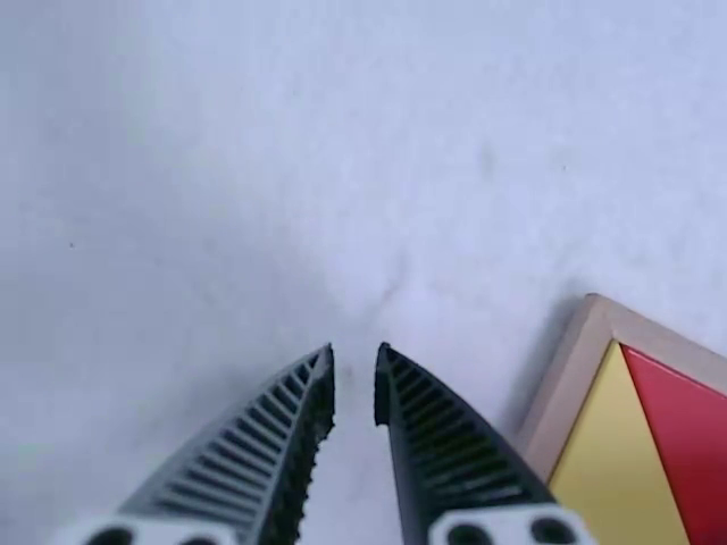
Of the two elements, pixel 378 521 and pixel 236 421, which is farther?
pixel 378 521

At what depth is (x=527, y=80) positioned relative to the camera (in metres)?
0.157

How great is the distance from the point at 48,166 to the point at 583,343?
16.0 centimetres

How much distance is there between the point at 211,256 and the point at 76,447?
0.064 metres

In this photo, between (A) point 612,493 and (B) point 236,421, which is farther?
(A) point 612,493

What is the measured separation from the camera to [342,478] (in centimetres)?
14.5

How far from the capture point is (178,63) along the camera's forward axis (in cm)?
15.3

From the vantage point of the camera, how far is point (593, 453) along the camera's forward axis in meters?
0.140

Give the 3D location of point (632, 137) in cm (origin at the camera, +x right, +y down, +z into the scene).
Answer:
(8.2, -4.2, 15.7)

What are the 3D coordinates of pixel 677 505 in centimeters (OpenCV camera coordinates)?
(8.6, 6.3, 14.0)

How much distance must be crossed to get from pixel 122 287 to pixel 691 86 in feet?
0.598

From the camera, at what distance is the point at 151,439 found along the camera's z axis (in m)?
0.144

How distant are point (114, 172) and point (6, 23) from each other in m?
0.057

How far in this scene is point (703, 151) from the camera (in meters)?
0.158

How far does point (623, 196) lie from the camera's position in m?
0.156

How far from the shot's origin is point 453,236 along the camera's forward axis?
0.499 feet

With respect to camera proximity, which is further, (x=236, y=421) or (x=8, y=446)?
(x=8, y=446)

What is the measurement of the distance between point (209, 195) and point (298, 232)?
0.091 feet

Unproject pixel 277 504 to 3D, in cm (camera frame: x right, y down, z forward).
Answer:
(-1.4, 3.7, 8.3)

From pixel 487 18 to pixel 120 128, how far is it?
0.115 meters

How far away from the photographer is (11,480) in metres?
0.141
